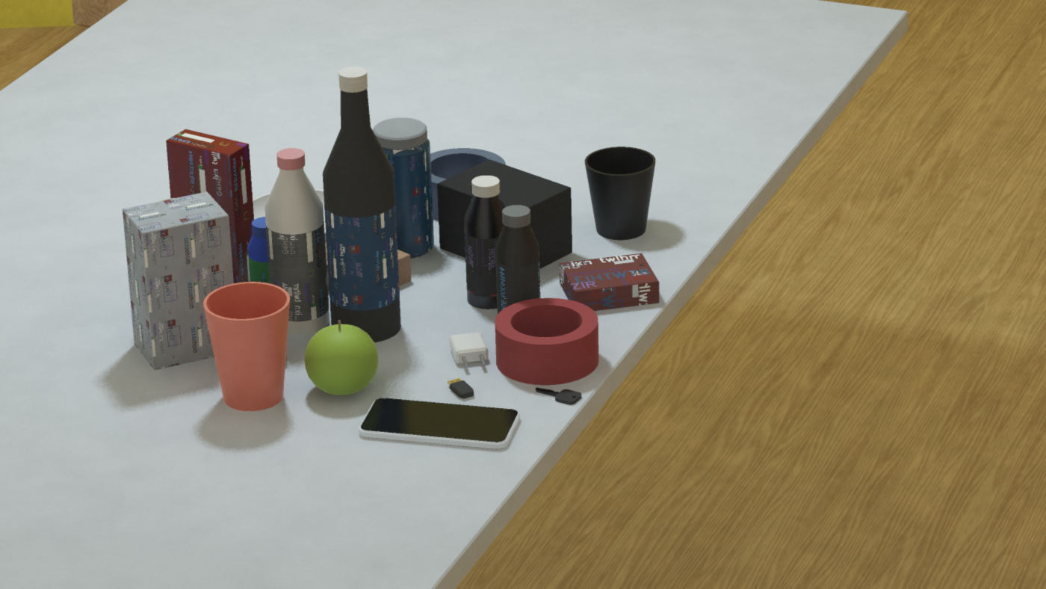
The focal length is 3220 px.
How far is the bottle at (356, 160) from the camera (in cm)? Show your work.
Physical size ~ 29.5 cm
Edges: (352, 66), (366, 332)
Apparent size = sqrt((366 - 352)**2 + (332 - 66)**2) = 266 px
Distance = focal length * physical size / apparent size = 3220 * 29.5 / 266 = 357.1 cm
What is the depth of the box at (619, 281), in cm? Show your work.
Physical size ~ 10.4 cm
Edges: (562, 288), (656, 277)
Apparent size = sqrt((656 - 562)**2 + (288 - 277)**2) = 95 px
Distance = focal length * physical size / apparent size = 3220 * 10.4 / 95 = 352.5 cm
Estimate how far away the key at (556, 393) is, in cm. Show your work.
Physical size ~ 5.0 cm
Edges: (535, 388), (579, 399)
Apparent size = sqrt((579 - 535)**2 + (399 - 388)**2) = 45 px
Distance = focal length * physical size / apparent size = 3220 * 5.0 / 45 = 357.8 cm
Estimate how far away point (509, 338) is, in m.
3.383
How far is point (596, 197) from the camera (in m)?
3.686
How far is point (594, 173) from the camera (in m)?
3.667
